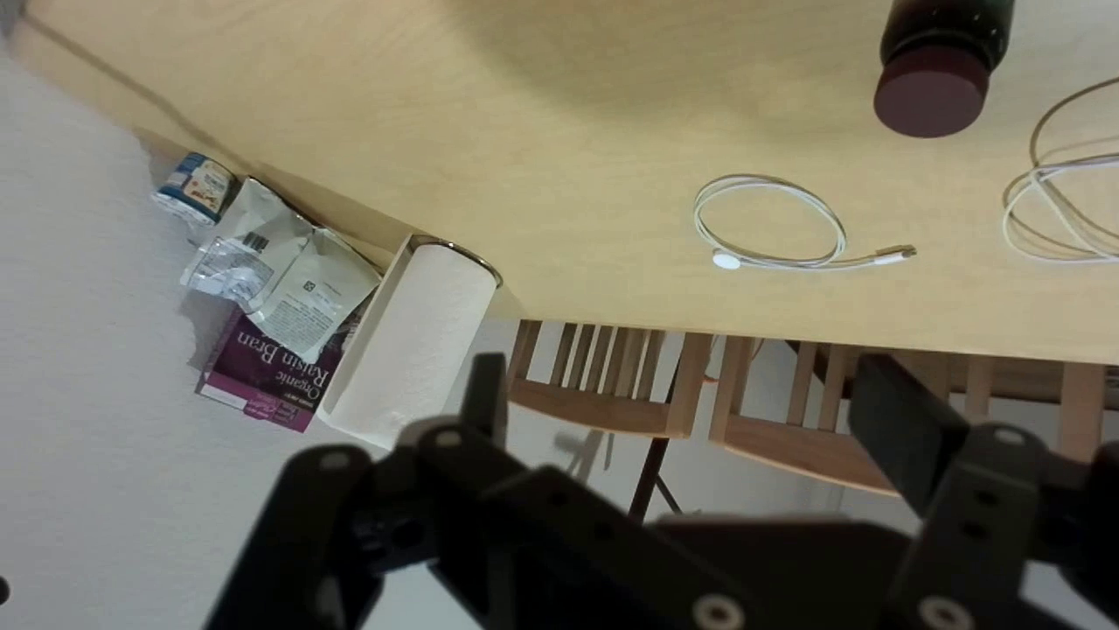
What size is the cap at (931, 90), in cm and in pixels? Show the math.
Physical size ~ 3.9 cm
Endpoints: (920, 136), (943, 45)
Size in pixels = sqrt((943 - 920)**2 + (136 - 45)**2) = 94 px
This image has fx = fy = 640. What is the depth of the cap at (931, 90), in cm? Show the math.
Depth = focal length * physical size / size in pixels = 640 * 3.9 / 94 = 26.6 cm
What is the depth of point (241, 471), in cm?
108.1
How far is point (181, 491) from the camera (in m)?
1.022
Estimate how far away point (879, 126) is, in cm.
41.8
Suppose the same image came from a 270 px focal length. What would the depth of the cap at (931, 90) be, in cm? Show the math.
Depth = focal length * physical size / size in pixels = 270 * 3.9 / 94 = 11.2 cm
